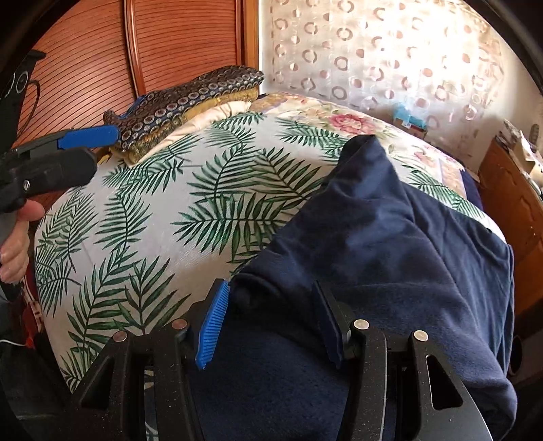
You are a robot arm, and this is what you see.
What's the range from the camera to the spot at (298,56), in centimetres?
148.0 cm
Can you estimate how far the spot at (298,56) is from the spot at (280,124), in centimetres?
192.4 cm
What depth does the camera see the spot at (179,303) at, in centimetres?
12.5 cm
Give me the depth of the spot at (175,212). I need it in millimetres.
176 mm
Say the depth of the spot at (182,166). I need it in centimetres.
22.2 cm
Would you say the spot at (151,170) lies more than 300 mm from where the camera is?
no
